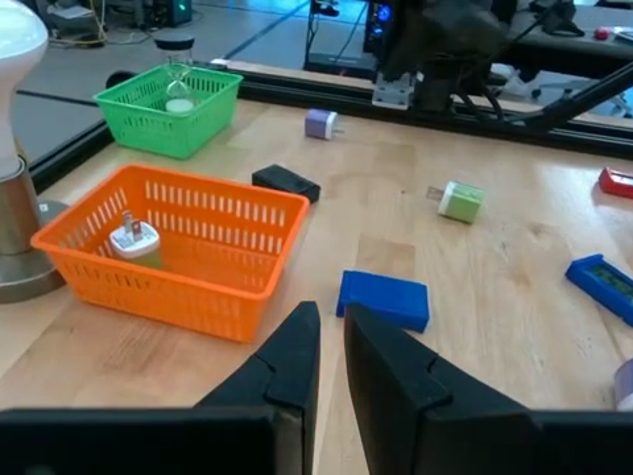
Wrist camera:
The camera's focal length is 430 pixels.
Query: is the blue block seen at (384, 297) behind the surface at (522, 256) depth-wise
Write 1 for yes and 0 for no.
Result: 0
Query: At what distance from the camera does the surface at (161, 275) appear? A rough figure will do.
Result: 24 cm.
Query: Tell me how far it is between the surface at (160, 228) and the blue block seen at (384, 297). A rough figure will do.
Result: 19 cm.
Query: What's the camera's distance to the surface at (27, 235)? A rough figure will do.
Result: 28 cm.
Query: Find the distance between the surface at (111, 53) and the camera. A rough figure will do.
Result: 343 cm.
Query: Out of the surface at (160, 228) and the surface at (303, 91), which is closer in?
Result: The surface at (160, 228).
